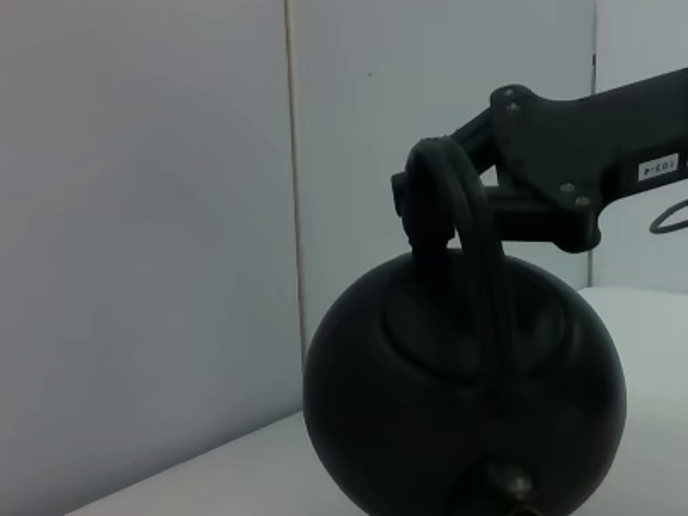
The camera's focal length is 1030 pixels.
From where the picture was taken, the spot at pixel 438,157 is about 37.2 centimetres away.
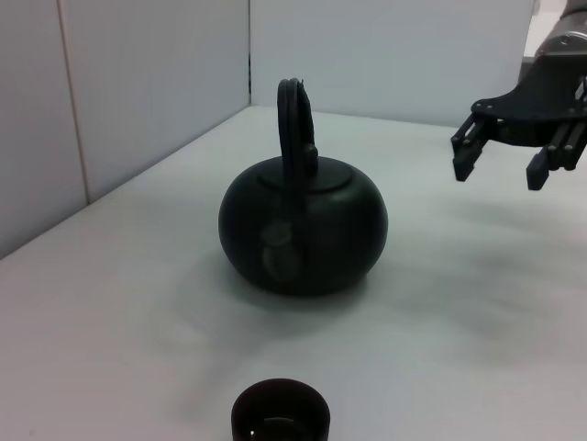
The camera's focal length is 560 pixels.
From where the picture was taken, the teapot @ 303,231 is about 38.9 centimetres away.
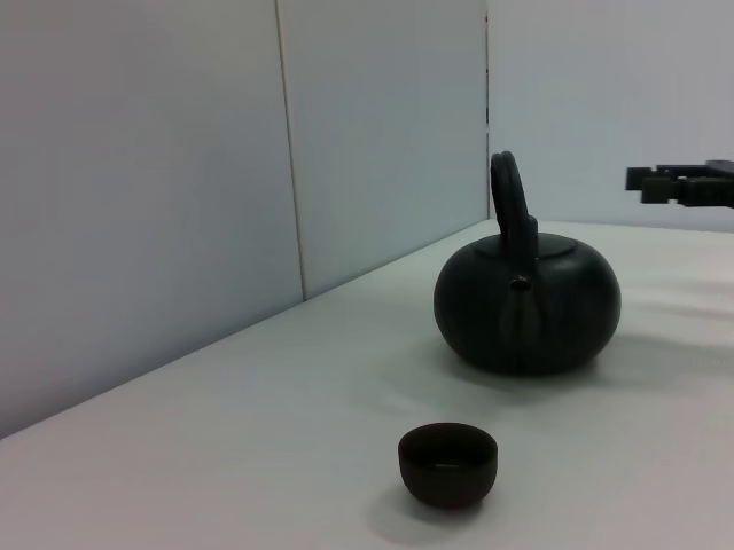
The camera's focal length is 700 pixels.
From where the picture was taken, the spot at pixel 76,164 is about 50.0 centimetres away.
